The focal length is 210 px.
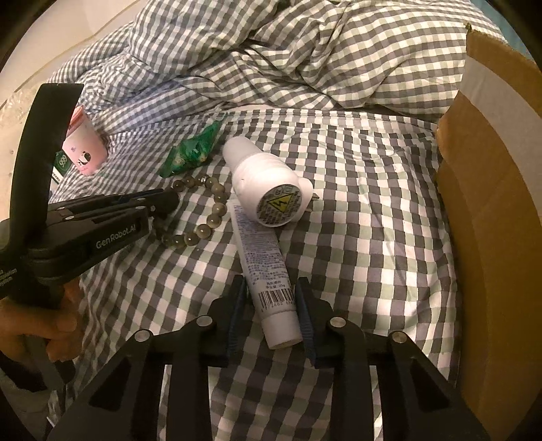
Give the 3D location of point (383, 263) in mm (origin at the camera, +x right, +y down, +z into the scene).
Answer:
(74, 24, 122)

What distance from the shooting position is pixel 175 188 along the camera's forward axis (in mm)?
189

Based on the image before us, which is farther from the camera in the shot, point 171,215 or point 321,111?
point 321,111

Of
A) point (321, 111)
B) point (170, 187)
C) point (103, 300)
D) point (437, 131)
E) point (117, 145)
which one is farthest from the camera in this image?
point (117, 145)

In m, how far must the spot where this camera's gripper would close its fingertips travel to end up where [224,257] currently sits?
0.04

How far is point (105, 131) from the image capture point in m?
0.31

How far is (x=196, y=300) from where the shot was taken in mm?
131

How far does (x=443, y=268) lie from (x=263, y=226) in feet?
0.43

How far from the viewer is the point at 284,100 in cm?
24.5

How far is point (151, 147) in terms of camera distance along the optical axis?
0.26 meters

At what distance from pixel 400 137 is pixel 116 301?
323mm

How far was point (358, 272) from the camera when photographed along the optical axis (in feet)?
0.41

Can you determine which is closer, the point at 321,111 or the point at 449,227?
the point at 449,227

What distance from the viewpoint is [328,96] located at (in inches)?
8.97

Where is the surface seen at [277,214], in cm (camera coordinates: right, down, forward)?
(0.4, -0.8, 12.5)

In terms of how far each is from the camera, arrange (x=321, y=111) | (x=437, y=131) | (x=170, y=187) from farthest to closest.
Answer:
(x=321, y=111)
(x=170, y=187)
(x=437, y=131)

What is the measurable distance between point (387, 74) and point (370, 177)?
126mm

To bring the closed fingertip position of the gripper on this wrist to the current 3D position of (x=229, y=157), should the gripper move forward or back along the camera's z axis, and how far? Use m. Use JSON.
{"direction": "forward", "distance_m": 0.031}

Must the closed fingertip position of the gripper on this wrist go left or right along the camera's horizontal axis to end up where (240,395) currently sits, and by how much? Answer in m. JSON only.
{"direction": "left", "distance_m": 0.019}

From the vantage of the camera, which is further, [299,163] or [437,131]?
[299,163]

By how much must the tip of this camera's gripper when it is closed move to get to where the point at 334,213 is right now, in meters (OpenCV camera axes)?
(0.045, -0.047, 0.019)

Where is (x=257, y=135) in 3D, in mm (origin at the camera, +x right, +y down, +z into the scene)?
(-15, -102, 216)

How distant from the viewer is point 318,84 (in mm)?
217

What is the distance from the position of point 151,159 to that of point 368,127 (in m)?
0.28

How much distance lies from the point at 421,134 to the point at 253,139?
0.632ft

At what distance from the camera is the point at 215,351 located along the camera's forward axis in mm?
62

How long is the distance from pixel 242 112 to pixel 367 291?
0.851ft
